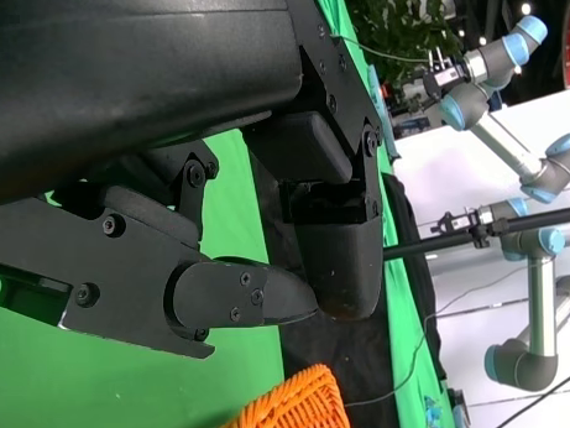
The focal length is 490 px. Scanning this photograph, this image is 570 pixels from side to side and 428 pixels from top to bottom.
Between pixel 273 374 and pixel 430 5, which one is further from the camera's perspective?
pixel 430 5

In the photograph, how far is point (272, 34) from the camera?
9.0 centimetres

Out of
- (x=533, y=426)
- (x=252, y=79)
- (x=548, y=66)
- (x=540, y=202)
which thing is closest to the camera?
(x=252, y=79)

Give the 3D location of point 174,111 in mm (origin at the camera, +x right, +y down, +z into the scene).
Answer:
(-17, -15, 75)

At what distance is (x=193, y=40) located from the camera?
0.075 m

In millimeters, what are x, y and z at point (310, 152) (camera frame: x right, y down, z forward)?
(6, -15, 118)

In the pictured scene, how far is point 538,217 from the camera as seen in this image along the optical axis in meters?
0.766

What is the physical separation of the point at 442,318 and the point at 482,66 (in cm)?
115.4

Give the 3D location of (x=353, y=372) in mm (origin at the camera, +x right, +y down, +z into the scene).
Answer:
(117, 272, 815)

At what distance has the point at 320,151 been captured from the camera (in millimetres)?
118

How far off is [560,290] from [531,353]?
34.9 cm

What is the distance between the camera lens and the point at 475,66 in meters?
1.101

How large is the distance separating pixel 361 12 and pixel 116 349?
4.469m

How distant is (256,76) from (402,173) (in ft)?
6.813

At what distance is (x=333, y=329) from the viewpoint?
84.7cm

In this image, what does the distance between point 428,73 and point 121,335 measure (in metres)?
1.158

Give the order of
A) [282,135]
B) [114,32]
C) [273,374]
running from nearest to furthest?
[114,32], [282,135], [273,374]

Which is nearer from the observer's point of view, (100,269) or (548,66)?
(100,269)

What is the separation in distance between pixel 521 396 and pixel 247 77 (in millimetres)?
2170

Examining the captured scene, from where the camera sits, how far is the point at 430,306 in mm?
1194

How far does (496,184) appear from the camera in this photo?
1991 mm

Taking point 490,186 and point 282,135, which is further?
point 490,186

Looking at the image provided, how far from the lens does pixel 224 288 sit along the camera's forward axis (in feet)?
0.377
